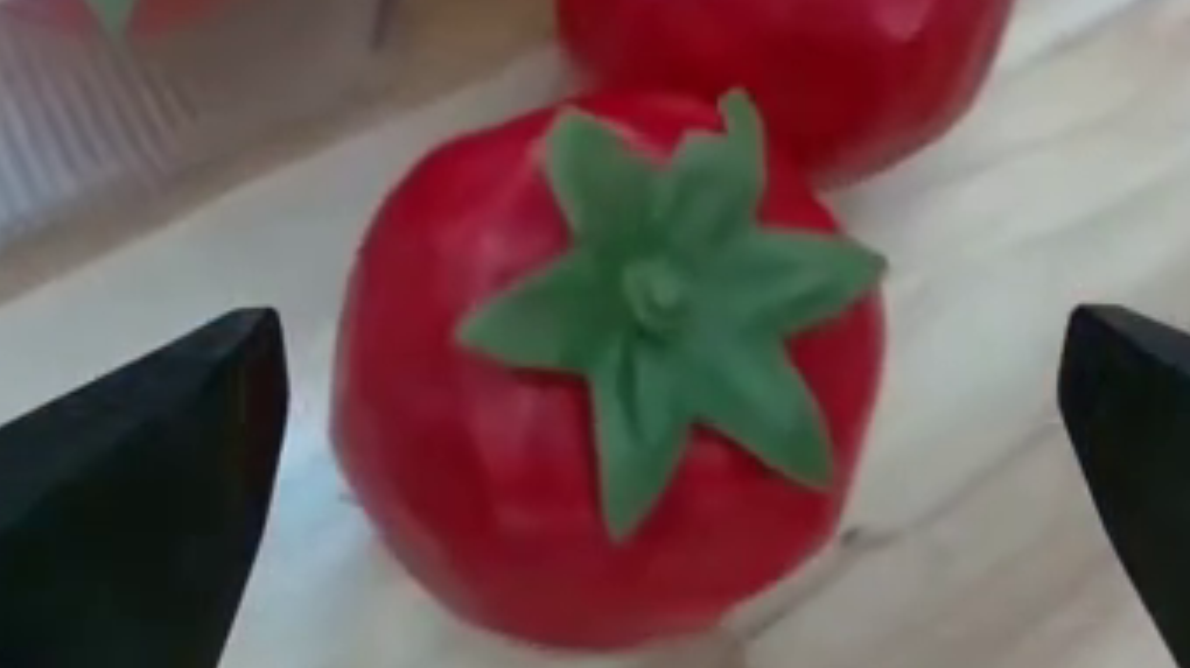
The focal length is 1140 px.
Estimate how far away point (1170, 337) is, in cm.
9.7
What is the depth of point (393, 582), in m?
0.163
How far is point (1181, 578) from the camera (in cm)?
8.9
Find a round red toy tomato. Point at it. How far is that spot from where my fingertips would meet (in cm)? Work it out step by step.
Where the fingertips would meet: pixel (675, 367), depth ≈ 11.0 cm
Round red toy tomato: pixel (610, 351), depth ≈ 11.4 cm
Ahead = object depth - fingertip depth = 11.4 - 11.0 = 0.4 cm
Right of the fingertips ≈ -0.6 cm
Down from the fingertips ≈ -0.1 cm
Distance = √(ahead² + right² + down²) = √(0.4² + (-0.6)² + (-0.1)²) = 0.7 cm
